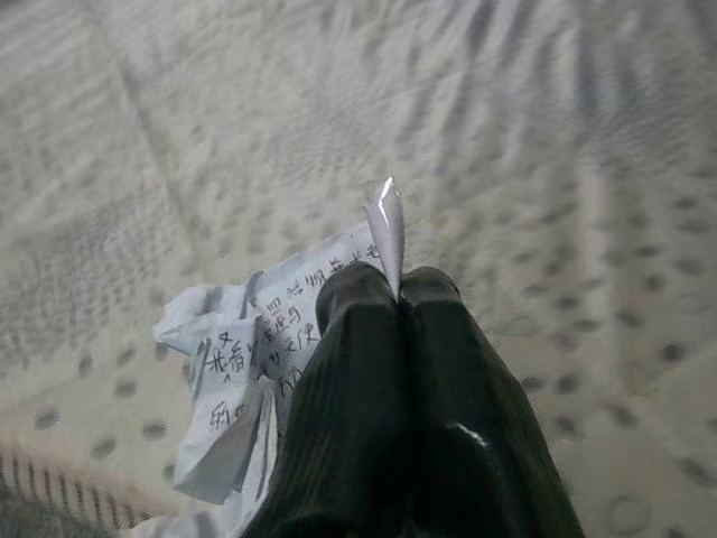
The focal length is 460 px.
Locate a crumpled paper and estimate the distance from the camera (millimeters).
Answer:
[241, 371], 109 millimeters

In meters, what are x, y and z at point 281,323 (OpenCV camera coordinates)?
(-0.020, 0.015, 0.119)

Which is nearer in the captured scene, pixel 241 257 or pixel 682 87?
pixel 241 257

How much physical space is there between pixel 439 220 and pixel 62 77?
323 mm

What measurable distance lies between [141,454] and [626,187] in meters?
0.219

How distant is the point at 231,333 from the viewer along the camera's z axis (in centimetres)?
11.4

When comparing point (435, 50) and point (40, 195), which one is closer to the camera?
point (40, 195)

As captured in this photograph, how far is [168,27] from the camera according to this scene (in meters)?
0.388

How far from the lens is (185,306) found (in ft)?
0.419

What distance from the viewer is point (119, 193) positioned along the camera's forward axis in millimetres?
243

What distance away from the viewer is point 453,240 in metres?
0.193

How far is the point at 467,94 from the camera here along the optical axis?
10.48 inches

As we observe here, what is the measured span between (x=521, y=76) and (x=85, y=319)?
265 mm

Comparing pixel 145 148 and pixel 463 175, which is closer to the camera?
pixel 463 175

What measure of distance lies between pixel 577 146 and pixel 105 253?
233 millimetres

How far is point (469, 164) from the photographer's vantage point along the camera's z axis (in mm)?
225

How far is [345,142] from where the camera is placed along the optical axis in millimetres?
249

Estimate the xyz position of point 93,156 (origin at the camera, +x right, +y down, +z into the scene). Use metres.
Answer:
(-0.156, -0.065, 0.270)
